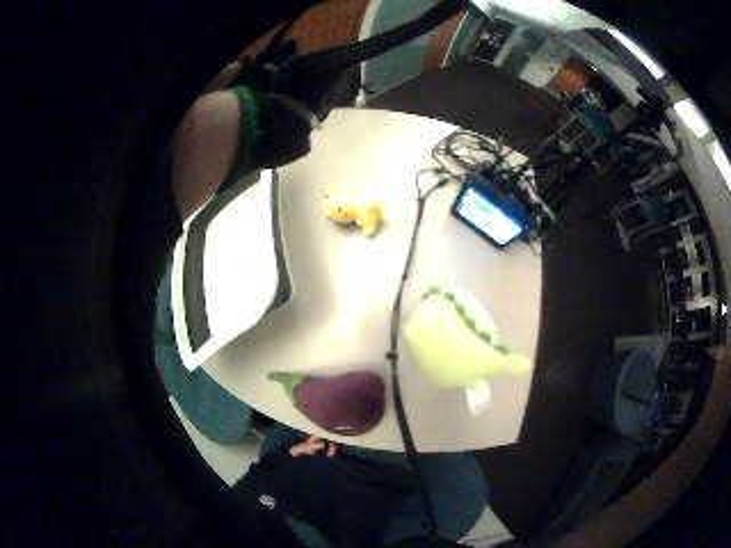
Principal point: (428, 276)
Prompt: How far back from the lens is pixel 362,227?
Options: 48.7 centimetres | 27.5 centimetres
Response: 27.5 centimetres

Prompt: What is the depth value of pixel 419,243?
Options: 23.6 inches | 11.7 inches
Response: 11.7 inches

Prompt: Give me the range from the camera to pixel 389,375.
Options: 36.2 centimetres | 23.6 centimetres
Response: 23.6 centimetres

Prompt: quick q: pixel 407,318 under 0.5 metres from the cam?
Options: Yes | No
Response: Yes

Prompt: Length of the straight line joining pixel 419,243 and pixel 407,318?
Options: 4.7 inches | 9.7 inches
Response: 4.7 inches

